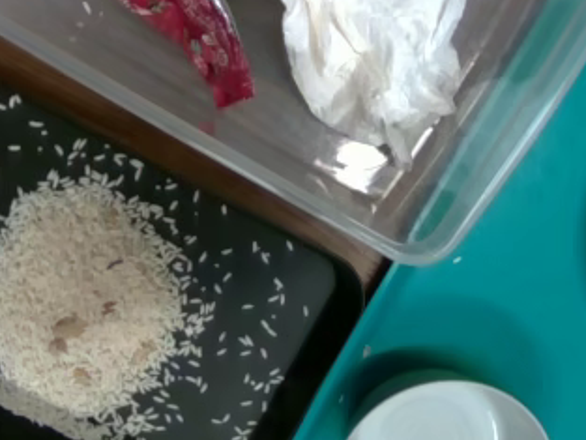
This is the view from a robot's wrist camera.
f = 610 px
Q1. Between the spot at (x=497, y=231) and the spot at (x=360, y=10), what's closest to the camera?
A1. spot at (x=360, y=10)

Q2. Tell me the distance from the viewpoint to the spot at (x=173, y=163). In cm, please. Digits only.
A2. 34.4

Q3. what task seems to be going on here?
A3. maybe sorting or cleaning up spilled rice

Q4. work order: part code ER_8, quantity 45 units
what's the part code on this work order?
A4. the part code is ER_8.

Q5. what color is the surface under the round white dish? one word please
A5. teal

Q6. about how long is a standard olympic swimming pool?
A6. 50 meters

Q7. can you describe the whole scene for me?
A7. a pile of pale rice-like grains sits on a black tray, with loose grains scattered around it. above it is a clear plastic bin holding a crumpled white item and a shiny red wrapper. a round white dish sits on a teal surface at the bottom right.

